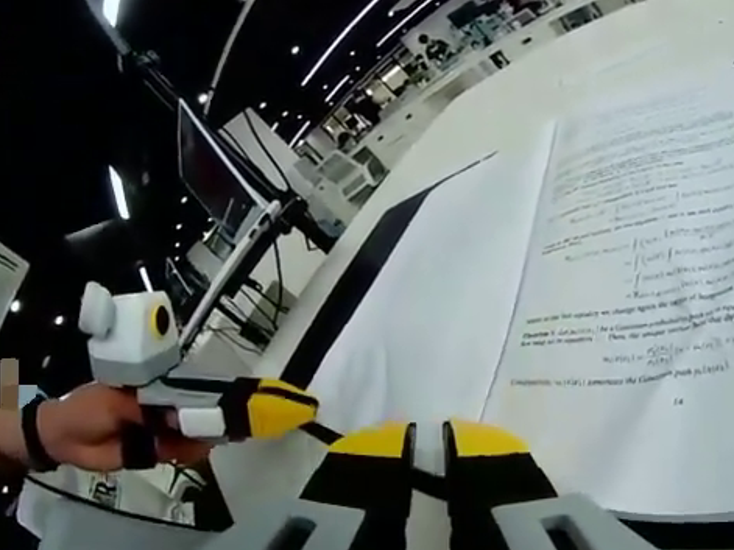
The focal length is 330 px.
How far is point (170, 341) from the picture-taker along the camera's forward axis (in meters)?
0.232

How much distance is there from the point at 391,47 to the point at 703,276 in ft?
20.284

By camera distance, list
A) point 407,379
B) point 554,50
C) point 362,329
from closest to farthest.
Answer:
point 407,379
point 362,329
point 554,50

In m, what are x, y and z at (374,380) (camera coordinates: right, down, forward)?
(0.004, 0.065, 0.197)

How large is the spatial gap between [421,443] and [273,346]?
1.248 feet

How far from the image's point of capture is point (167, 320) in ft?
0.745

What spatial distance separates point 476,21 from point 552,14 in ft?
10.750

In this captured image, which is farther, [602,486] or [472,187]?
[472,187]

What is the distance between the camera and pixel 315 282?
20.69 inches

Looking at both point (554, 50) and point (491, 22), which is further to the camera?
point (491, 22)

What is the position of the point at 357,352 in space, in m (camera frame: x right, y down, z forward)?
(-0.008, 0.058, 0.243)

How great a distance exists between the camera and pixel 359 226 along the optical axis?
56.8 centimetres

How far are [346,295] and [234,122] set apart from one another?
16.481ft

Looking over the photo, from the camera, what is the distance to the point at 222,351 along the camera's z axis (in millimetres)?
1478

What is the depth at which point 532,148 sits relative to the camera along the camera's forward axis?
0.247 metres

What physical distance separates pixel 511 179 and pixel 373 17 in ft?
20.035

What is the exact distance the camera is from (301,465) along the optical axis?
203mm

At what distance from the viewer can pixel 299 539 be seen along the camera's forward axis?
5.1 centimetres

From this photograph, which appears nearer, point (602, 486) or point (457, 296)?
point (602, 486)

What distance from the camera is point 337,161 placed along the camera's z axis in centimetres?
319.8

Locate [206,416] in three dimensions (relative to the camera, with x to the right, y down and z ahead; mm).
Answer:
(-109, 90, 185)

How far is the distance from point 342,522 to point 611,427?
7.9cm

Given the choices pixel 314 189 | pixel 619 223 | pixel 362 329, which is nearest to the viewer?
pixel 619 223
